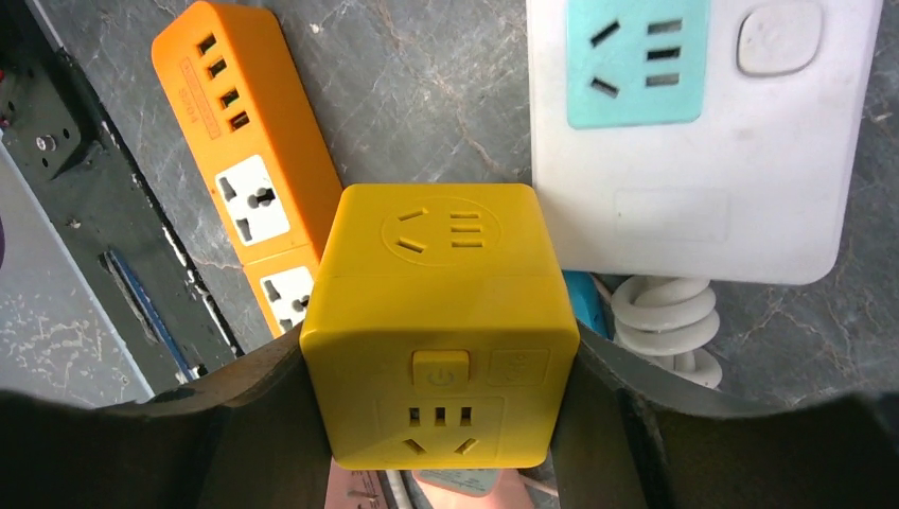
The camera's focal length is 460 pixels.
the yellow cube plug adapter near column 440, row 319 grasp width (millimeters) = 56
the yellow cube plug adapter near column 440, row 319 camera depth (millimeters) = 94
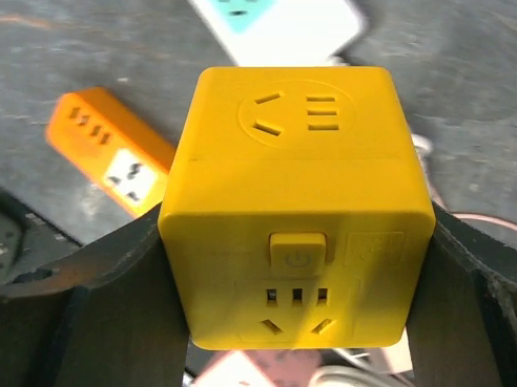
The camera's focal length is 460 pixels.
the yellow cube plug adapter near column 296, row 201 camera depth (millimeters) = 93
